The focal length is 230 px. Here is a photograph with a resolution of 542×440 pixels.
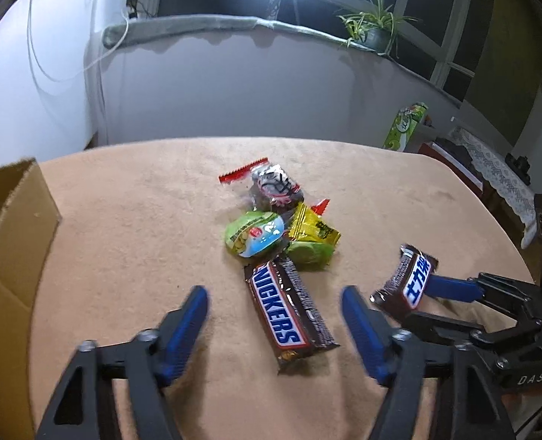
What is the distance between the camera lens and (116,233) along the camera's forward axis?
15.2 centimetres

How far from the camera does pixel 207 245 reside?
16.3 centimetres

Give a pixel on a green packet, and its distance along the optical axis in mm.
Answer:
(253, 234), 154 mm

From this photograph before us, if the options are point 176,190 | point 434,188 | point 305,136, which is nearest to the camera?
point 176,190

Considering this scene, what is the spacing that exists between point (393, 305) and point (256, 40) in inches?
26.85

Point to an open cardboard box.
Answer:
(13, 223)

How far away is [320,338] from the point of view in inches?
3.88

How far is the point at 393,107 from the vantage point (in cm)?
77.8

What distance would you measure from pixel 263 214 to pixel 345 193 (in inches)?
4.60

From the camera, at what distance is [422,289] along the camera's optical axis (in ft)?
0.469

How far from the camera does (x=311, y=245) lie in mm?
152

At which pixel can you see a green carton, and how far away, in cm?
[405, 127], 78.7 cm

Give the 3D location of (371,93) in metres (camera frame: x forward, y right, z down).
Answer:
(0.712, 0.373, -0.479)

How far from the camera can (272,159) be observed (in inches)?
10.29

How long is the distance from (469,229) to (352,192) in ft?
0.711

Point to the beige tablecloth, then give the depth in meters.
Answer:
(129, 242), 0.149 meters

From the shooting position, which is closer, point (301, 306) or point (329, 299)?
point (301, 306)

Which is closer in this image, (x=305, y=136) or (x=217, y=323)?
(x=217, y=323)

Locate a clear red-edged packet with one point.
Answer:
(271, 185)

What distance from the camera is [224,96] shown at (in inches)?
23.56

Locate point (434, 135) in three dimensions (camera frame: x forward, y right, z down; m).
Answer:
(0.799, 0.735, -0.392)

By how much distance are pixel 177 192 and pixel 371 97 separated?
82.8 centimetres

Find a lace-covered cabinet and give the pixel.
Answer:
(503,174)
